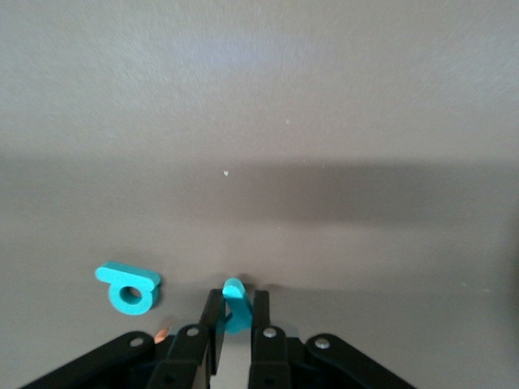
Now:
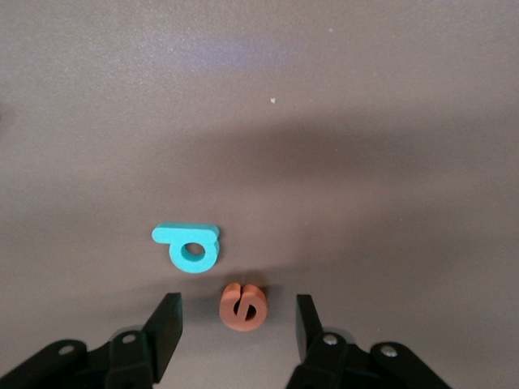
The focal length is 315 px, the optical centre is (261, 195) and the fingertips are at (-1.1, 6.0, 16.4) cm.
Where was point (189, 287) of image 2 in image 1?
[123, 325]
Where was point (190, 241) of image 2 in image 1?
[129, 285]
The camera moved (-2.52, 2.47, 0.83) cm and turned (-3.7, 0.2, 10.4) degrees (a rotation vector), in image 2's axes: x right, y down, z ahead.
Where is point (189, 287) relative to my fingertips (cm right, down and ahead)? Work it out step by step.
Match in image 1: (123, 325)
Lens distortion: small
With the camera's turn undone = (123, 325) rotated by (3.7, -0.2, -10.4) degrees = (149, 324)
Shift in x = 149 - 189 = -40 px
Pixels from centre = 149 - 261 = -112 px
Depth = (focal length * move right - pixels from centre * move ahead) / shift = (315 * (-2.52) - (-112) * 0.83) / (-40) = (-793.8 - (-92.96)) / (-40) = -700.84 / (-40) = 17.5 cm
Right of the camera = (x - centre x) * depth / focal length = (189 - 261) * 17.5 / 315 = -4.0 cm
Down from the camera = (y - centre y) * depth / focal length = (287 - 195) * 17.5 / 315 = 5.1 cm
From the fingertips = (right, down, depth) - fingertips = (-4.0, 5.1, 17.5) - (-1.1, 6.0, 16.4) = (-2.9, -0.9, 1.1) cm
Between the fingers? maybe
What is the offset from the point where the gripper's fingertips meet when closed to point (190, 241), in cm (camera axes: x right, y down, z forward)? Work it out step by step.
Match in image 1: (129, 285)
Lens distortion: small
With the camera's turn undone = (129, 285) rotated by (3.7, -0.2, -10.4) degrees = (146, 285)
Shift in x = 146 - 190 = -44 px
Pixels from centre = 146 - 261 = -115 px
Depth = (focal length * move right - pixels from centre * move ahead) / shift = (315 * (-2.52) - (-115) * 0.83) / (-44) = (-793.8 - (-95.45)) / (-44) = -698.35 / (-44) = 15.9 cm
Right of the camera = (x - centre x) * depth / focal length = (190 - 261) * 15.9 / 315 = -3.6 cm
Down from the camera = (y - centre y) * depth / focal length = (241 - 195) * 15.9 / 315 = 2.3 cm
From the fingertips = (right, down, depth) - fingertips = (-3.6, 2.3, 15.9) - (-1.1, 6.0, 16.4) = (-2.5, -3.7, -0.5) cm
Between the fingers? no
